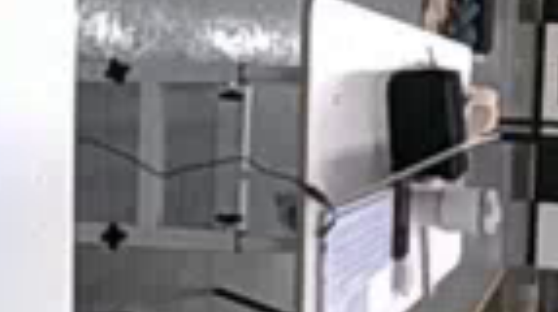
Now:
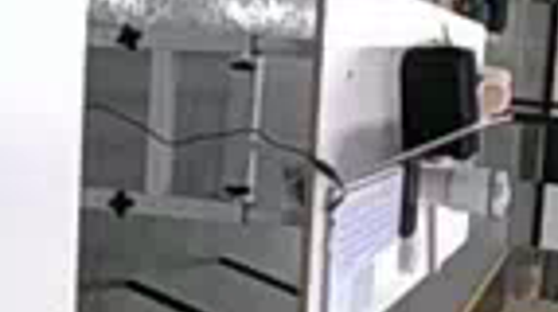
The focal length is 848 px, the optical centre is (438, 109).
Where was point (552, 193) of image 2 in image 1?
[544, 211]
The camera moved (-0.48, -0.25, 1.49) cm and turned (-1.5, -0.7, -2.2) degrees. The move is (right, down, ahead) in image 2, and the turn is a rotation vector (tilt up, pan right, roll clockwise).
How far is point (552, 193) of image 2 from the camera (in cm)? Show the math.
In image 1: (544, 211)
Lens distortion: small
Corrected for the turn = (544, 211) rotated by (1.5, 0.7, 2.2) degrees = (551, 193)
Disparity in x = 551 - 552 = -1 px, too small to triangulate
Depth by eye ≈ 1022.6 cm
